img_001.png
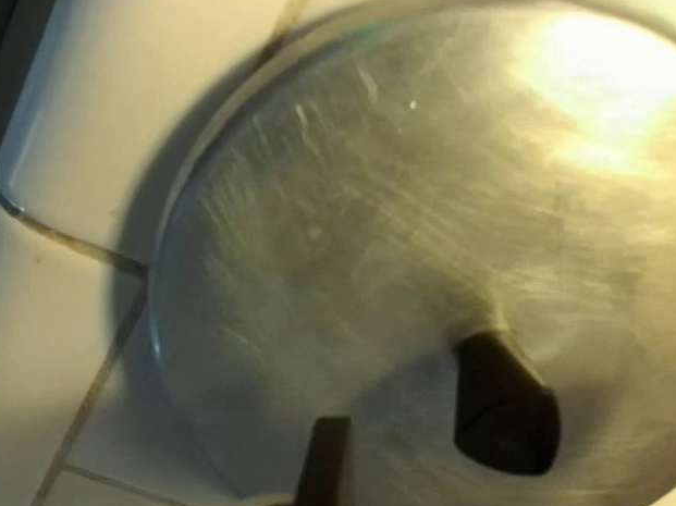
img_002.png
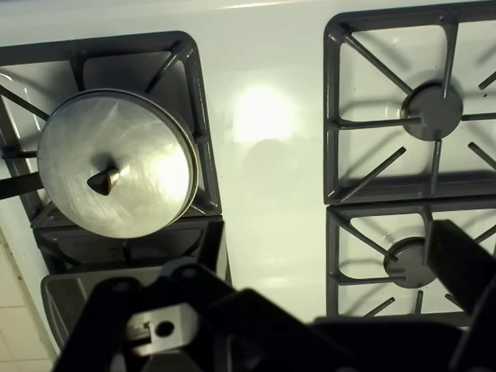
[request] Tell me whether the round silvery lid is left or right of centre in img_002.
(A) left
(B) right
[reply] A
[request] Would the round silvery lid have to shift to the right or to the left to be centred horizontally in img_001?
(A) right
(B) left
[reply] B
